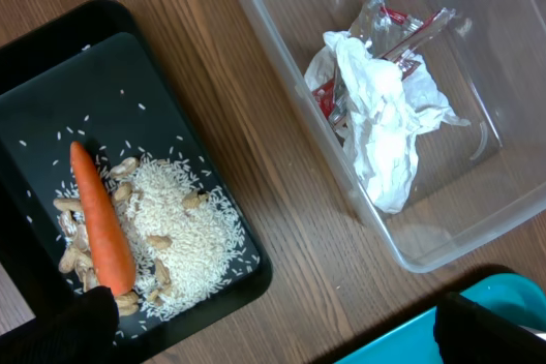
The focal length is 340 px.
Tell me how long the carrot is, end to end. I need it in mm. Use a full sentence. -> The maximum extent of the carrot is roughly 134 millimeters.
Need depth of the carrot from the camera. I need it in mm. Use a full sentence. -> Along the camera's viewing axis, the carrot is 281 millimeters out.
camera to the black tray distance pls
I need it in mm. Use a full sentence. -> The distance between the lens and the black tray is 291 millimeters.
